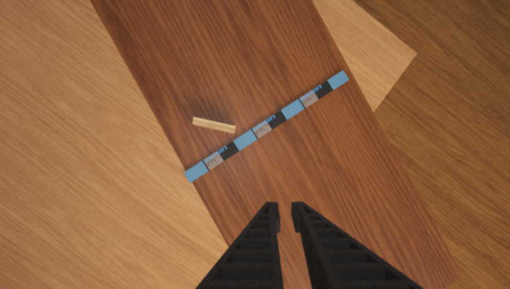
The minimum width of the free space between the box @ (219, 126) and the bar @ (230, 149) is 7 mm.
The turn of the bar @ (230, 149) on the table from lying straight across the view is 33 degrees.
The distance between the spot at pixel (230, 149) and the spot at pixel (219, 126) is 42 mm.
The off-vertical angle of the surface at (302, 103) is 90 degrees.
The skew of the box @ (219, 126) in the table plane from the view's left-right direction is 12 degrees.
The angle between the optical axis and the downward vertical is 5 degrees.
